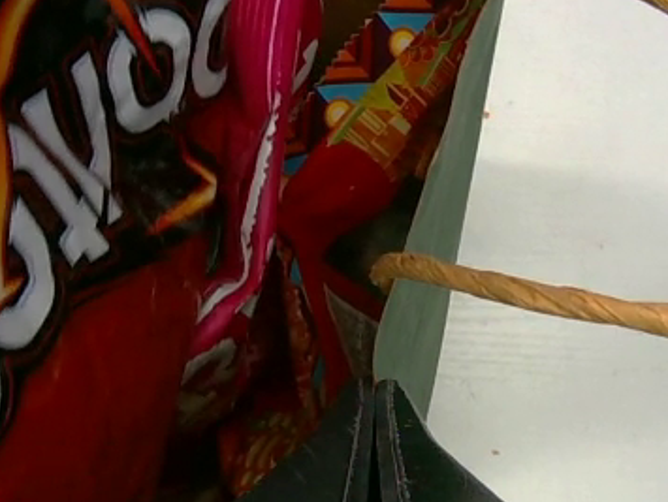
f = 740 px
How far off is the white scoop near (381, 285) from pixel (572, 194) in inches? Not in the image
Looking at this photo, what's the depth of the white table near (650, 183) in inches? 16.4
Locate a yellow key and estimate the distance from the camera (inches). Not in frame
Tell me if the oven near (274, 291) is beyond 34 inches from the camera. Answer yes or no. Not in this picture
